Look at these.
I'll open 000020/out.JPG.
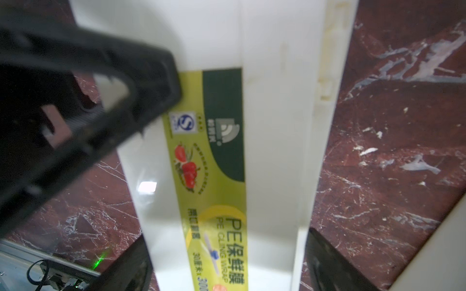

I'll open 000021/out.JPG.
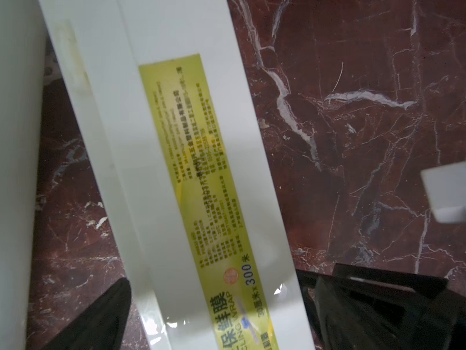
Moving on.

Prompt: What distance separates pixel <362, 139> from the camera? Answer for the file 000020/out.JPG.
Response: 5.2 in

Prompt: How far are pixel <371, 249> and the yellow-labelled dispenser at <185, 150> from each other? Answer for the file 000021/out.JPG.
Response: 10.1 in

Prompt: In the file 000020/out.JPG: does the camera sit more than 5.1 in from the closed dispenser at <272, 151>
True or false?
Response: false

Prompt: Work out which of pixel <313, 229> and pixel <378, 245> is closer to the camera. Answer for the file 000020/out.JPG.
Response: pixel <313, 229>

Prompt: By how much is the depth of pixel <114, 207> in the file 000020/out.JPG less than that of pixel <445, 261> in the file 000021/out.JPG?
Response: 1.9 in

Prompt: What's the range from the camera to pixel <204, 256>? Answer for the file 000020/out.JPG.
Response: 3.2 in

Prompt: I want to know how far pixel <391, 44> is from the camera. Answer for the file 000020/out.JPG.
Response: 4.2 in

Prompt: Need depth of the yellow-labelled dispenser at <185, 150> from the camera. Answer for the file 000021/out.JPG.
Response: 3.6 in

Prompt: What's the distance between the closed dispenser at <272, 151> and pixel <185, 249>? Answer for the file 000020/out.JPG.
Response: 2.5 in

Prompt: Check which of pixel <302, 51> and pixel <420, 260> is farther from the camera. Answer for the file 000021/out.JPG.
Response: pixel <420, 260>

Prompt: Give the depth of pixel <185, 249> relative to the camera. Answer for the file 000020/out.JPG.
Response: 3.2 in

